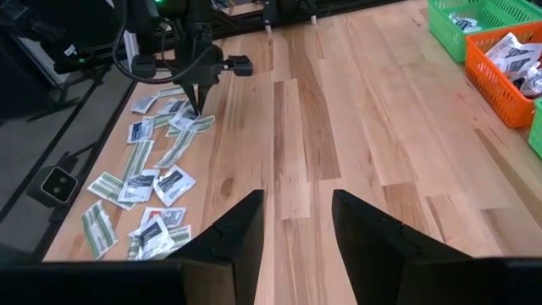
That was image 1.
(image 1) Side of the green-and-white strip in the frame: left.
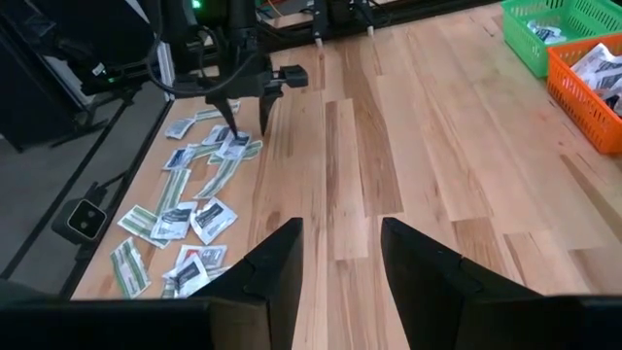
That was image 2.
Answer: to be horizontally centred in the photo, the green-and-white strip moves right.
